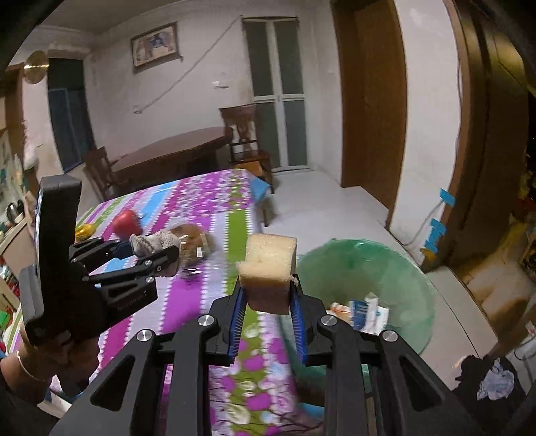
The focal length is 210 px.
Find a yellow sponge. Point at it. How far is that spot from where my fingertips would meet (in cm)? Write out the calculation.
Where the fingertips would meet: at (269, 286), depth: about 12.9 cm
Yellow sponge: at (270, 265), depth: about 10.4 cm
Forward = object depth - fingertip depth = 10.4 - 12.9 = -2.5 cm
Right of the fingertips: about 0.0 cm
Down from the fingertips: about -1.8 cm
Straight-line distance = sqrt(forward^2 + right^2 + down^2) = sqrt((-2.5)^2 + 0.0^2 + (-1.8)^2) = 3.1 cm
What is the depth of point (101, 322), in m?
0.093
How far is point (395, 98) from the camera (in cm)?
117.8
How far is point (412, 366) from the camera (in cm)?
4.4
